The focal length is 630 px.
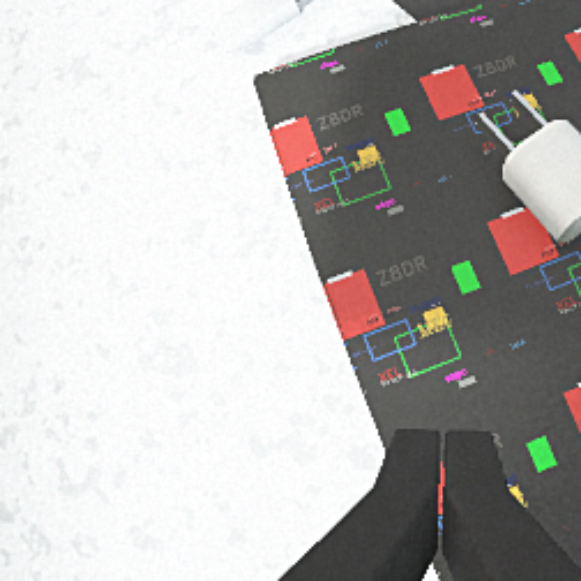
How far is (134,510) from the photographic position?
0.595 feet

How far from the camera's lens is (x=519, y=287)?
0.527 feet

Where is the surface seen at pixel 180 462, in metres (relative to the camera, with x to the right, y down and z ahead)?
(-0.034, 0.051, 0.182)

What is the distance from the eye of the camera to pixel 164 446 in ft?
0.605

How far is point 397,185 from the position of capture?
174 mm

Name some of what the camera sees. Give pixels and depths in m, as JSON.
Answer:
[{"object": "plug", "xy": [554, 171], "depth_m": 0.147}, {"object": "book", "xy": [533, 335], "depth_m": 0.157}, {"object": "USB stick", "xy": [266, 12], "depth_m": 0.208}]

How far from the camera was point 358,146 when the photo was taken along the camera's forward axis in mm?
180

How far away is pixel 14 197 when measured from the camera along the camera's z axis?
0.715ft

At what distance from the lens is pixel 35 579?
18.1 centimetres

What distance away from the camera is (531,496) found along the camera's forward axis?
14.6 cm
